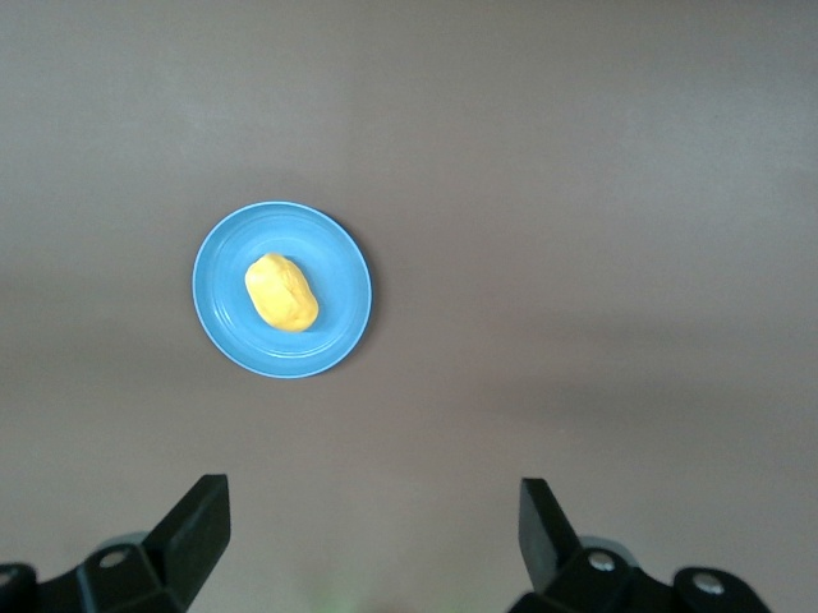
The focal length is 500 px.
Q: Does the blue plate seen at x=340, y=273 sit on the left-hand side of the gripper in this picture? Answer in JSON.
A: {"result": true}
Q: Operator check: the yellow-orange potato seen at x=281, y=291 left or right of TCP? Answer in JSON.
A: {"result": "left"}
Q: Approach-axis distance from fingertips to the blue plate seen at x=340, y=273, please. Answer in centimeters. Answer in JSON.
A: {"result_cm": 40}
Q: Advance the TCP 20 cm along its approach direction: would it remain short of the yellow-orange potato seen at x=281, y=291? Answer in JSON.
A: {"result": true}
